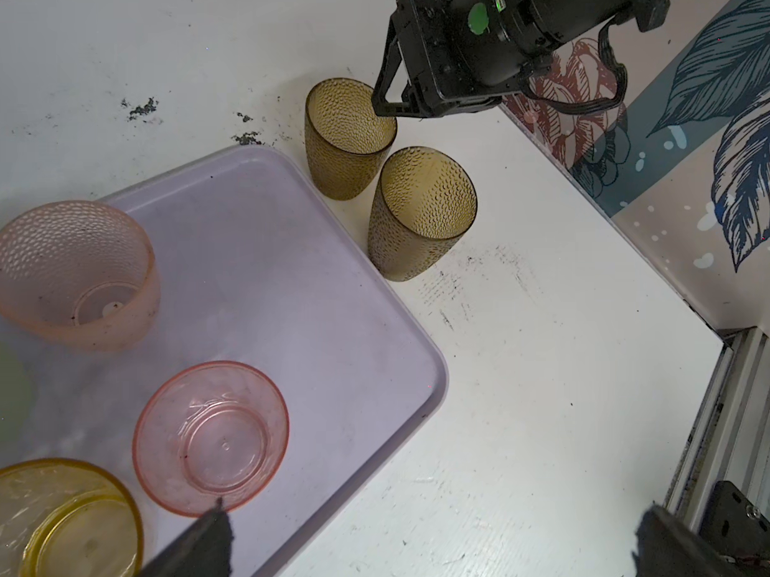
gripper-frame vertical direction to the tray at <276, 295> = Down
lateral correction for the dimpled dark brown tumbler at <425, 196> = 0.1 inches left
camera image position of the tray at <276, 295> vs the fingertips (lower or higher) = Higher
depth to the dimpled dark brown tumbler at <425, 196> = 14.5 inches
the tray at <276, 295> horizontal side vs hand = Left
